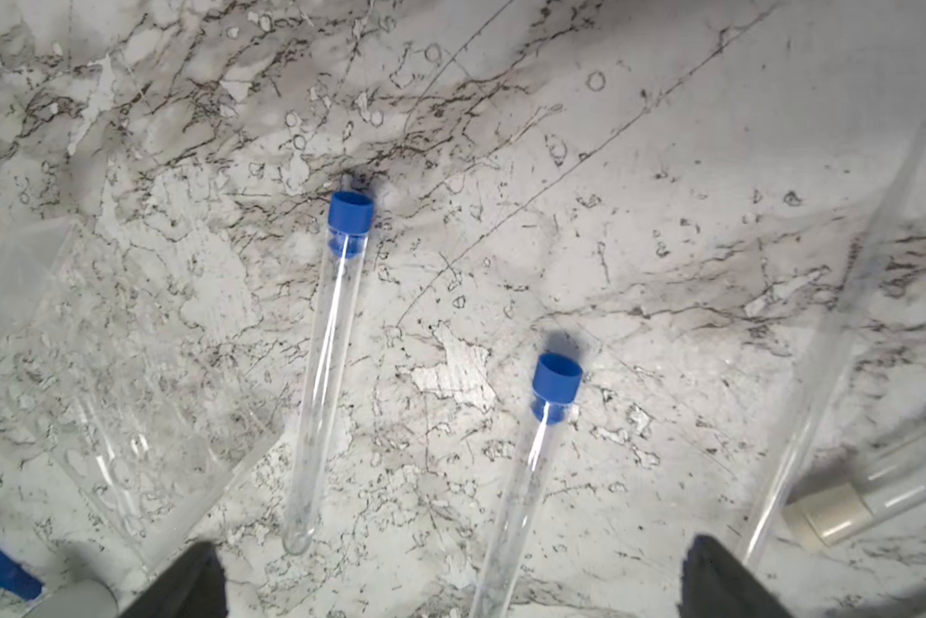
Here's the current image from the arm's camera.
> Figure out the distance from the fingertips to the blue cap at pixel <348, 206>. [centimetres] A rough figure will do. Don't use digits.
twelve centimetres
